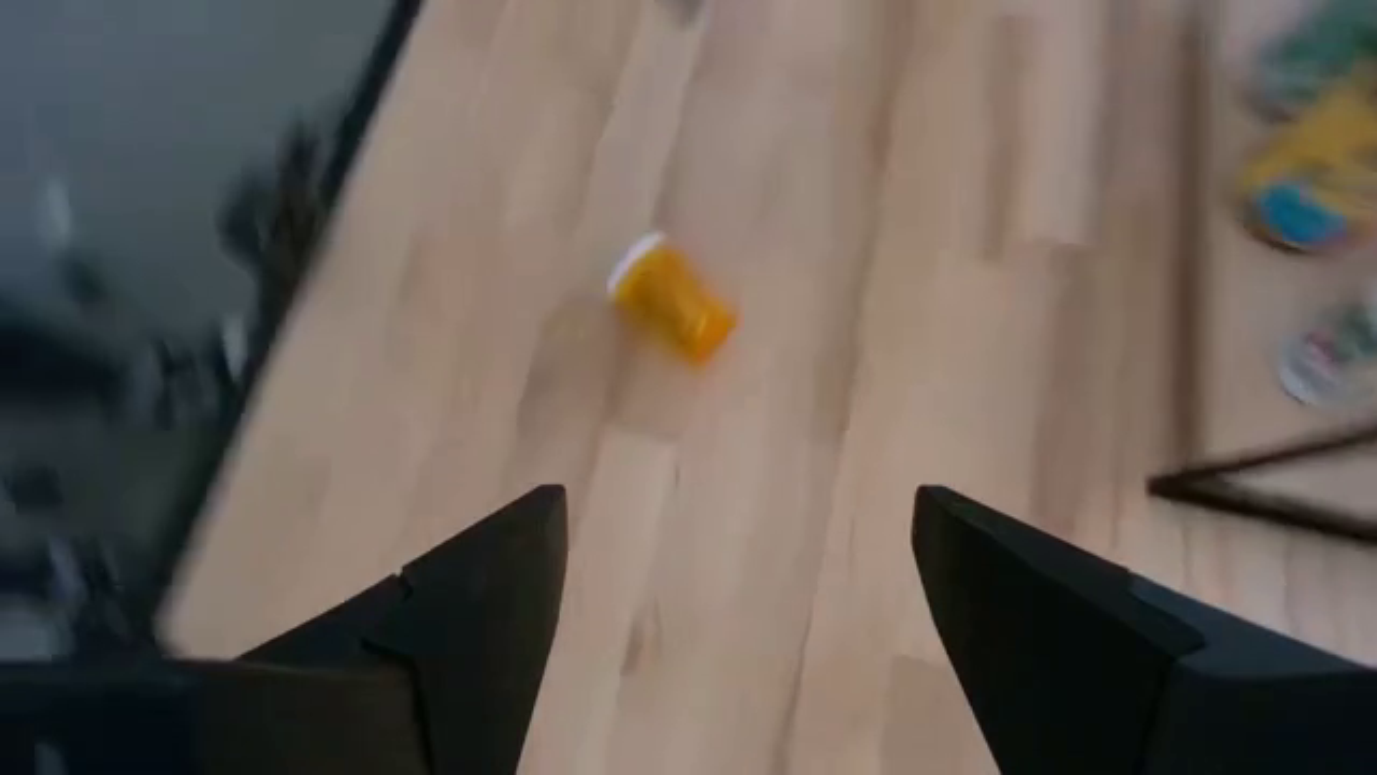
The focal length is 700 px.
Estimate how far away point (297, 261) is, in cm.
41.0
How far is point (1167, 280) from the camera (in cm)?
44.1
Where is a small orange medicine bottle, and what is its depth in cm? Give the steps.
Pixel: (657, 291)
Opposite edges: (623, 254), (718, 348)
Size in pixels = √((718 − 623)² + (348 − 254)²) = 134 px
Physical size ≈ 8.0 cm
Distance = focal length × physical size / size in pixels = 700 × 8.0 / 134 = 41.8 cm
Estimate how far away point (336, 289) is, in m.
0.431
